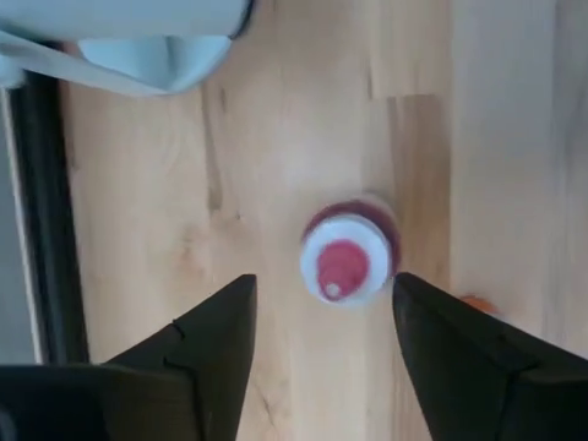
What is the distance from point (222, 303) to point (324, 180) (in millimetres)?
136

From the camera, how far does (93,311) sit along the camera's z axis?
0.842 feet

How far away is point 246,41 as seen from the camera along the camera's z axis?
212mm

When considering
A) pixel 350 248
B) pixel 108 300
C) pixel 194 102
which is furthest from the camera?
pixel 108 300

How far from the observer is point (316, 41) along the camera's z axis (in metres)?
0.204

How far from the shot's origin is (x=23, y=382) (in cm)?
3.5

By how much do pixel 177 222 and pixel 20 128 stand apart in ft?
0.359

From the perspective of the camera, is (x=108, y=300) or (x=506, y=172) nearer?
(x=506, y=172)

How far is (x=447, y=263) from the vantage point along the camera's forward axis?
20.3cm

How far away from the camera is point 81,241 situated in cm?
25.1

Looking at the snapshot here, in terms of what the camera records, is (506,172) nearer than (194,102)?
Yes

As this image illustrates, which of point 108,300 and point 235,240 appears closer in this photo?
point 235,240

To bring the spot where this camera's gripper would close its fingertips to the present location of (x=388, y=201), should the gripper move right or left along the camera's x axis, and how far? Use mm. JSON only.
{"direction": "right", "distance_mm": 39}

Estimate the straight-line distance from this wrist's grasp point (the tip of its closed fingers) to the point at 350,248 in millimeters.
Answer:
62

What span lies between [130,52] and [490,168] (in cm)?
18.4

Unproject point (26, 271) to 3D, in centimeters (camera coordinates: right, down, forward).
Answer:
(-17.0, 3.2, 24.8)

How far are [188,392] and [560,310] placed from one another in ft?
0.655

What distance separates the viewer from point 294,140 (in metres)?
0.213

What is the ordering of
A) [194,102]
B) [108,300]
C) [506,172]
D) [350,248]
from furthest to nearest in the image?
1. [108,300]
2. [194,102]
3. [506,172]
4. [350,248]

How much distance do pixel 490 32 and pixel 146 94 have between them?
173 millimetres

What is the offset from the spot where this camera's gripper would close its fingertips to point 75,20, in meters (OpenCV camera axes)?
(-0.079, -0.084, 0.016)

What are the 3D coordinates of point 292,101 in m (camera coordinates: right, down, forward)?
(-0.001, -0.063, 0.211)

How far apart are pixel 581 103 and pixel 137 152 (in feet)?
0.755

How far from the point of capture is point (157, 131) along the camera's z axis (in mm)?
230

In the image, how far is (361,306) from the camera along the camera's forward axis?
0.709 feet

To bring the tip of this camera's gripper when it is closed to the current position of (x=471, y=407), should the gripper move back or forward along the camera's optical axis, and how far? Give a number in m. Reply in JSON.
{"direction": "back", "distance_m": 0.041}

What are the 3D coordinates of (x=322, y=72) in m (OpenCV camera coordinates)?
(0.015, -0.076, 0.205)
